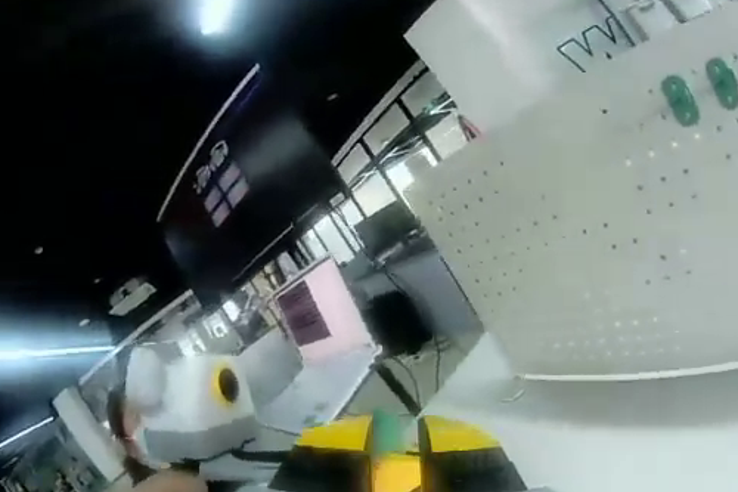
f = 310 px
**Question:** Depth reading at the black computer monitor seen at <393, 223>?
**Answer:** 3033 millimeters

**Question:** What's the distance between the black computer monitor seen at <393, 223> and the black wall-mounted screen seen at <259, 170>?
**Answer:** 2488 millimeters

